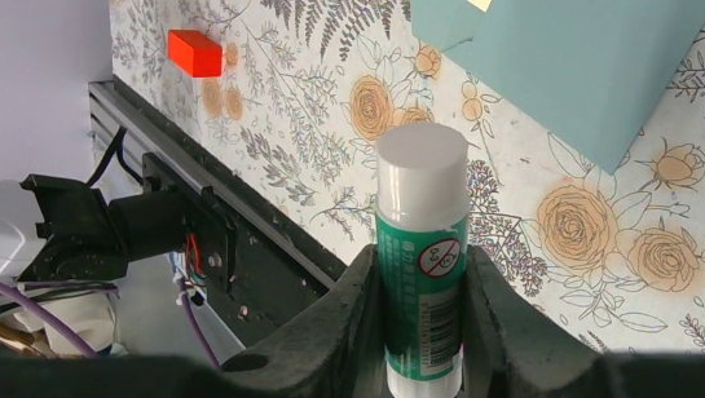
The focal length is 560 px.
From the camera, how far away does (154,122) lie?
2.076ft

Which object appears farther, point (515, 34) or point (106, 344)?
point (106, 344)

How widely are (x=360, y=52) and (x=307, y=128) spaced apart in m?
0.08

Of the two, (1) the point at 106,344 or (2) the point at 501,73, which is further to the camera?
(1) the point at 106,344

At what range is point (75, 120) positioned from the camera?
2.628ft

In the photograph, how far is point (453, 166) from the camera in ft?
0.34

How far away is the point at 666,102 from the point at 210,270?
1.480 ft

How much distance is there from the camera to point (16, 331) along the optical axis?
104.3 cm

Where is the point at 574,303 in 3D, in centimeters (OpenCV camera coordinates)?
(10.4, 4.9, 25.0)

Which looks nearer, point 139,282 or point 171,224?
point 171,224

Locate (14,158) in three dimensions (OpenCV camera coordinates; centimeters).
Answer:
(-42.9, -5.3, 77.7)

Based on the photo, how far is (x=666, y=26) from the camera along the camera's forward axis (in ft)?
0.63

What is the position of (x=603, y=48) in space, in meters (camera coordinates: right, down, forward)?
(0.101, -0.061, 0.212)

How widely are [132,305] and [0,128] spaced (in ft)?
0.92

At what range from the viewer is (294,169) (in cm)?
42.2

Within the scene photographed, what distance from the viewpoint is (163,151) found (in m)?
0.59

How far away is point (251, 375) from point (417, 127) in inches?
2.37

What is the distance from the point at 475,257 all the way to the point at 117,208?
48.2 cm

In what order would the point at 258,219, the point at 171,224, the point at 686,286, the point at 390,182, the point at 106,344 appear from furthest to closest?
1. the point at 106,344
2. the point at 171,224
3. the point at 258,219
4. the point at 686,286
5. the point at 390,182

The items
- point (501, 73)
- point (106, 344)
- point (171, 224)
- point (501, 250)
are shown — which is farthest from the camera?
point (106, 344)

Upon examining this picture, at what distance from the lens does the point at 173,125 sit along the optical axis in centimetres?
59.0

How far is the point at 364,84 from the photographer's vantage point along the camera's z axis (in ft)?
1.11

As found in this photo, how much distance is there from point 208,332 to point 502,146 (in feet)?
1.46
